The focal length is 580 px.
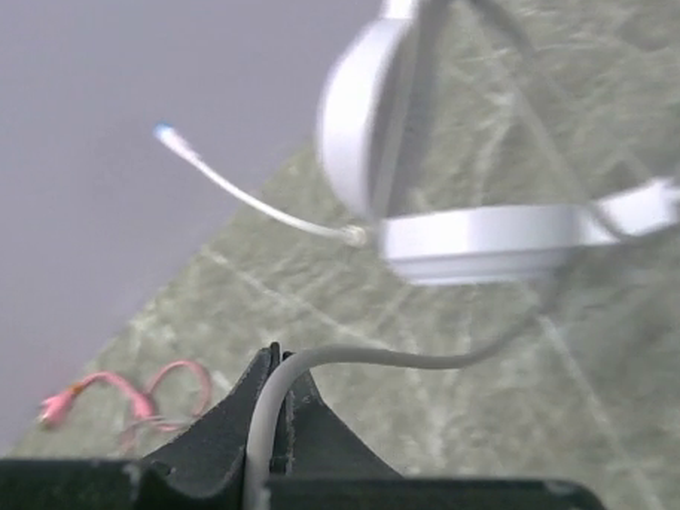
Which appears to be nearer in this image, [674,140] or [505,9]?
[674,140]

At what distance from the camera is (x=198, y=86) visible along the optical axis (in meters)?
0.61

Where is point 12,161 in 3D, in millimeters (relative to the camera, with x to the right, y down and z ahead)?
(-312, -89, 542)

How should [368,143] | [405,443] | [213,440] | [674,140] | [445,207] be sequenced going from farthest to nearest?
1. [445,207]
2. [674,140]
3. [405,443]
4. [368,143]
5. [213,440]

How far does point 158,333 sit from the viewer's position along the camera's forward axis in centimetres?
64.3

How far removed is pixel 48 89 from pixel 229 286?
25.8 centimetres

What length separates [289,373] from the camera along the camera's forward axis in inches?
4.72

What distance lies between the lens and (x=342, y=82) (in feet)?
0.86

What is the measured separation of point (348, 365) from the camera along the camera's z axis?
0.50 meters

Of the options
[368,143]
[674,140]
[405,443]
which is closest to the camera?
[368,143]

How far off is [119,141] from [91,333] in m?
0.23

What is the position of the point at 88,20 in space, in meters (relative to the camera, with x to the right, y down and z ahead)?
(-0.229, -0.213, 0.529)

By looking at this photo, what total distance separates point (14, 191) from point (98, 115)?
0.11 m

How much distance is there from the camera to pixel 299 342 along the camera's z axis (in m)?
0.54

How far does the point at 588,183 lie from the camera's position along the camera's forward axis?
1.590 feet

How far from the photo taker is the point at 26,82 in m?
0.52

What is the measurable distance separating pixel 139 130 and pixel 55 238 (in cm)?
14.4

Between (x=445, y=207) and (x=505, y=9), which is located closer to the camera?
(x=445, y=207)

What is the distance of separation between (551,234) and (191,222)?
514 mm

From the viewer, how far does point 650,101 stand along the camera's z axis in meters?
0.50

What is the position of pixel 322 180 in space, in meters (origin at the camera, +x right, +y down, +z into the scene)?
(-0.020, -0.081, 0.649)

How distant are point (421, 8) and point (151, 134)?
41.1cm

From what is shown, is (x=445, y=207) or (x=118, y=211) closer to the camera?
(x=445, y=207)
